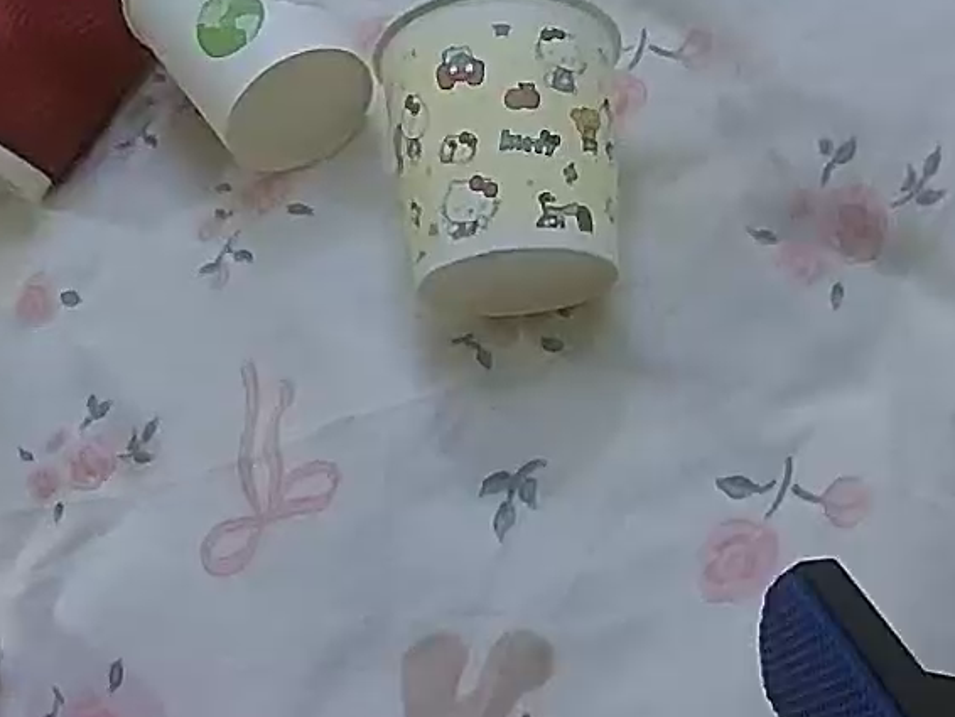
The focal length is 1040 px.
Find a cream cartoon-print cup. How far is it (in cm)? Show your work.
Location: (488, 75)
Edge pixels: (392, 150), (615, 150)
Apparent size = 615 - 392 = 223 px
Physical size ≈ 5.8 cm
Depth = focal length × physical size / apparent size = 1040 × 5.8 / 223 = 27.0 cm
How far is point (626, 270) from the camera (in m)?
0.280
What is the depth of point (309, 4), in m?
0.327
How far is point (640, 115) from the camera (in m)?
0.300
